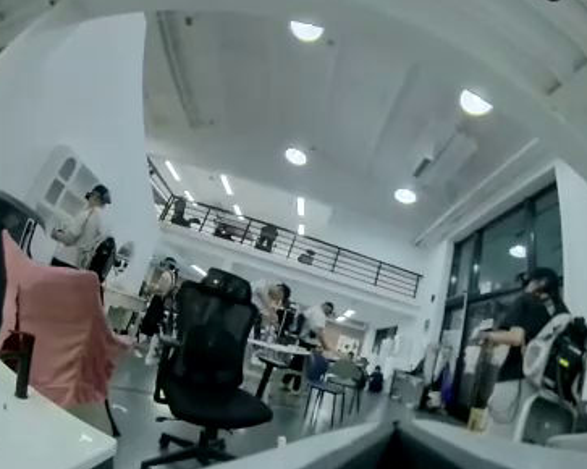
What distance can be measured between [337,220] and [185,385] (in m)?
6.473

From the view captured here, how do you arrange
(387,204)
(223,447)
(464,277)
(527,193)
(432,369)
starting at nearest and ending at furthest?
1. (223,447)
2. (527,193)
3. (432,369)
4. (464,277)
5. (387,204)

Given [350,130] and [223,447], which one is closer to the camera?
[223,447]

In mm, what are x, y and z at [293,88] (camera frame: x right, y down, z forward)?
(-176, -3252, 5530)

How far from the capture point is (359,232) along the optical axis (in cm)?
700.2

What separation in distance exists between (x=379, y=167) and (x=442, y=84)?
8.559 ft

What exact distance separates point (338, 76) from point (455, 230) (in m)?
4.355

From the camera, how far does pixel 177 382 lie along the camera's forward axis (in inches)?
46.66

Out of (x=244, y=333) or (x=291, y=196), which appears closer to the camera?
(x=244, y=333)

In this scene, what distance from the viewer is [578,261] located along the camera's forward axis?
1653mm

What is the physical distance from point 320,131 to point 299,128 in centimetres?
53.9

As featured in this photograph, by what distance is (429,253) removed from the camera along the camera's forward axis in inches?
252.82

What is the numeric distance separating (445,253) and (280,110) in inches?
213.13

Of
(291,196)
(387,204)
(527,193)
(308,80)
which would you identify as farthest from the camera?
(291,196)

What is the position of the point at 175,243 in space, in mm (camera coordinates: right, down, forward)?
(-3135, 136, 6826)

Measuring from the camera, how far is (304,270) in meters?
6.300

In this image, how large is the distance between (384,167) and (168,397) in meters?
6.341

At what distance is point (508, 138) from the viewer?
141.92 inches

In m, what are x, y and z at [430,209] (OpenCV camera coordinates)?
(3.569, -0.835, 5.964)

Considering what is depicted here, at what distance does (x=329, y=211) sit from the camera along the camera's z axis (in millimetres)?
7485

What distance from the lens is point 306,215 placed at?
316.06 inches

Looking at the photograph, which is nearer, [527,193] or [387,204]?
[527,193]

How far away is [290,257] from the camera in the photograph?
22.650ft
